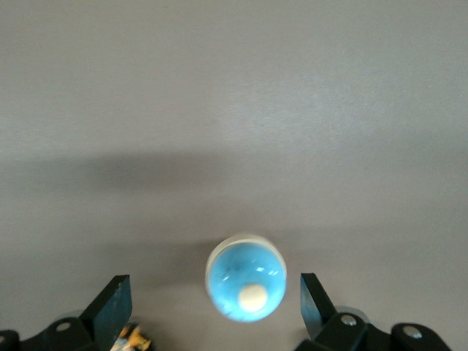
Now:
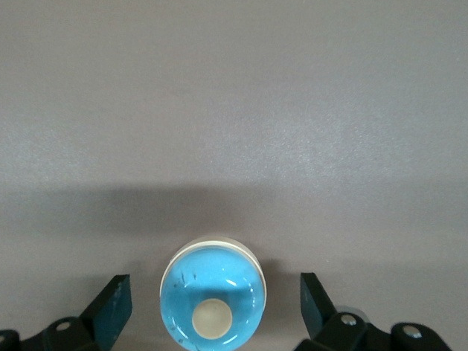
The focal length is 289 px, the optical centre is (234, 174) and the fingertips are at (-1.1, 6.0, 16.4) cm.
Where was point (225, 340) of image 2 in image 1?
[261, 310]
